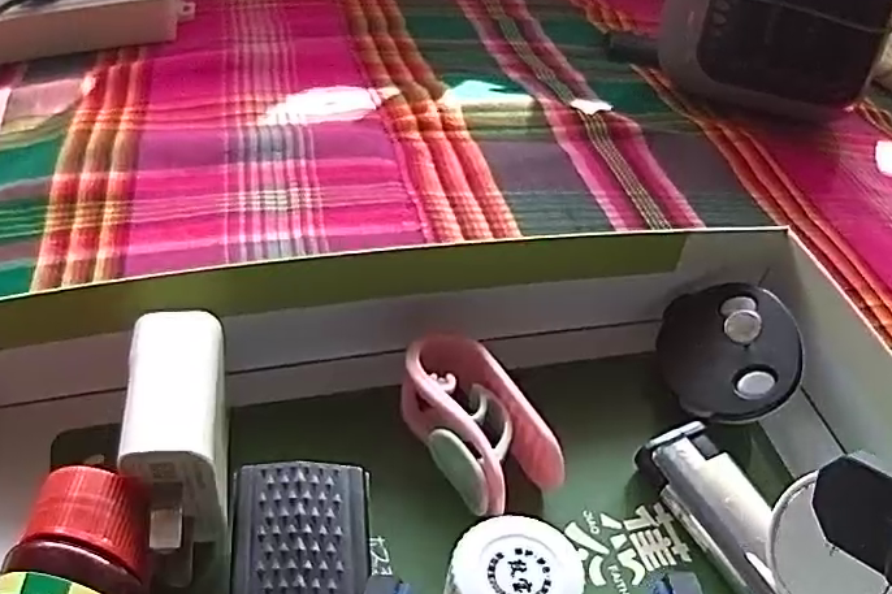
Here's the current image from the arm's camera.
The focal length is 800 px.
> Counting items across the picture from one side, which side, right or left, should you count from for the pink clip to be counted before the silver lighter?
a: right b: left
b: left
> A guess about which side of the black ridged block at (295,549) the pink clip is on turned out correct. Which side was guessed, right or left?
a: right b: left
a: right
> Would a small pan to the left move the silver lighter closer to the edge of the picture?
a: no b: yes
b: yes
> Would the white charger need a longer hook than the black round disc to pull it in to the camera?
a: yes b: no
b: no
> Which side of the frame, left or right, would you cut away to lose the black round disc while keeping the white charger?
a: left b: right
b: right
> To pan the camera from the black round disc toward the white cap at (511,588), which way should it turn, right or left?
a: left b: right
a: left
